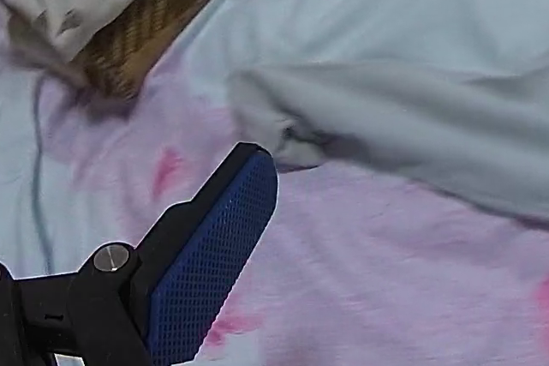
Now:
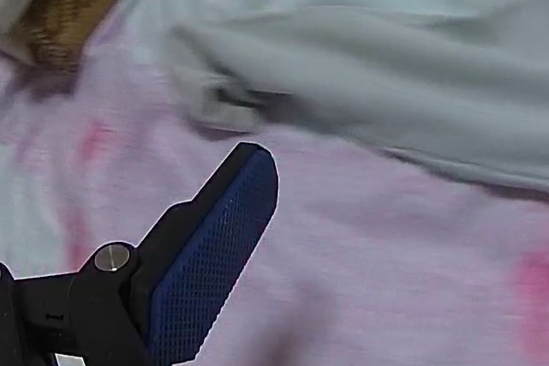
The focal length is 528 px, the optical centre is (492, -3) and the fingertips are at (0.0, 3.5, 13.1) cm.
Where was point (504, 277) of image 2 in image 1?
[532, 293]
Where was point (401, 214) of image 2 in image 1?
[448, 240]
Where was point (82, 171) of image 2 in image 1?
[156, 196]
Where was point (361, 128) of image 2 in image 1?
[415, 168]
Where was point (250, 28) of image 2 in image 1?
[311, 75]
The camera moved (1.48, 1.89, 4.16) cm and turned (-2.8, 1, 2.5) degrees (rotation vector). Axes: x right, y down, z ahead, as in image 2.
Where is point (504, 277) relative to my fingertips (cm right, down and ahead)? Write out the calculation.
Match in image 1: (532, 293)
Lens distortion: too large to triangulate
Depth ~ 16.5 cm
Right of the camera ~ 0.4 cm
Down from the camera ~ 9.7 cm
Offset = (right, down, depth) - fingertips = (0.4, 9.7, 16.5) - (0.0, 3.5, 13.1) = (0.4, 6.2, 3.4) cm
Between the fingers? no
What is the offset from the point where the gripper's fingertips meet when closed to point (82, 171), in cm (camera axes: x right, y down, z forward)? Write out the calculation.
Match in image 1: (156, 196)
Lens distortion: too large to triangulate
Depth ~ 17.0 cm
Right of the camera ~ -18.0 cm
Down from the camera ~ 7.7 cm
Offset = (right, down, depth) - fingertips = (-18.0, 7.7, 17.0) - (0.0, 3.5, 13.1) = (-18.0, 4.2, 3.9) cm
Between the fingers? no
